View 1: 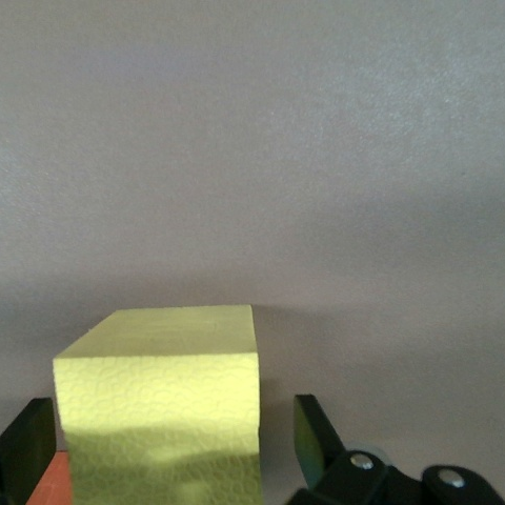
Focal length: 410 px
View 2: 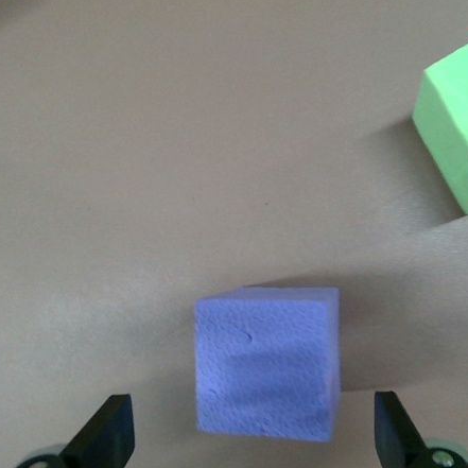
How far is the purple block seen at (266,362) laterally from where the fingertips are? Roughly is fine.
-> 5 millimeters right.
